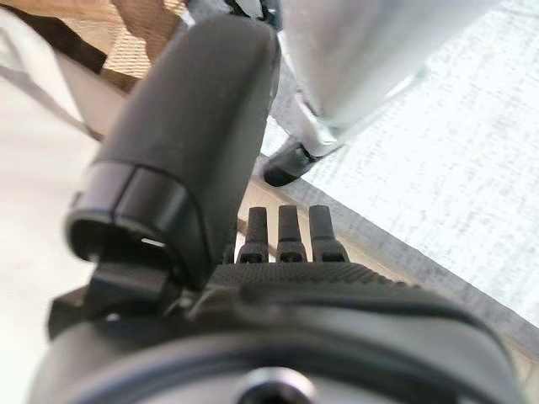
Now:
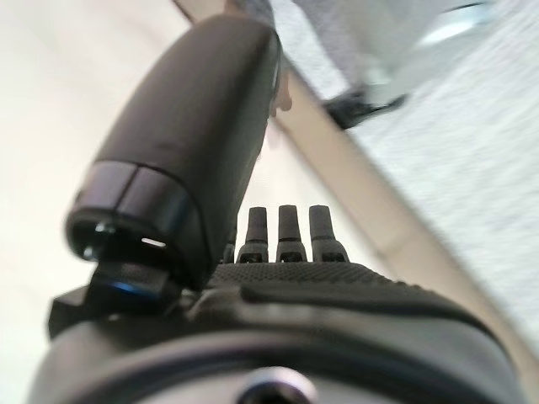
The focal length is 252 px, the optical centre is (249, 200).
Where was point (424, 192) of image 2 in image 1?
[386, 214]
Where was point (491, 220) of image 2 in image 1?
[454, 222]
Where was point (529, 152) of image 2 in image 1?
[465, 155]
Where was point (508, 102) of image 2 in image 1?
[431, 116]
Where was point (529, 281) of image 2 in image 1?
[507, 267]
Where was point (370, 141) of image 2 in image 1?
[323, 181]
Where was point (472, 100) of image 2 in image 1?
[399, 123]
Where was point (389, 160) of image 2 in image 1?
[345, 194]
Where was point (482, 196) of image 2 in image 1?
[438, 204]
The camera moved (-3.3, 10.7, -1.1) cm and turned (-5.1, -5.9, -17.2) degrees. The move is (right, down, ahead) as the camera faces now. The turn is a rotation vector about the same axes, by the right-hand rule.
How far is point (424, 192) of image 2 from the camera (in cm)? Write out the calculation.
Same point in image 1: (386, 214)
Lens distortion: small
Corrected for the turn = (386, 214) rotated by (5.1, 5.9, 17.2) degrees = (412, 238)
Disparity in y = 238 − 192 = 46 px
Pixels from centre = 238 − 200 = 38 px
Depth = (focal length × move down − pixels from centre × move ahead) ÷ disparity = (252 × 10.7 − 38 × (-1.1)) ÷ 46 = (2696.4 − (-41.8)) ÷ 46 = 2738.2 ÷ 46 = 59.5 cm
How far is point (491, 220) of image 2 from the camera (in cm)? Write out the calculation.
Same point in image 1: (454, 222)
Lens distortion: small
Corrected for the turn = (454, 222) rotated by (5.1, 5.9, 17.2) degrees = (483, 269)
Disparity in y = 269 − 220 = 49 px
Pixels from centre = 269 − 200 = 69 px
Depth = (focal length × move down − pixels from centre × move ahead) ÷ disparity = (252 × 10.7 − 69 × (-1.1)) ÷ 49 = (2696.4 − (-75.9)) ÷ 49 = 2772.3 ÷ 49 = 56.6 cm
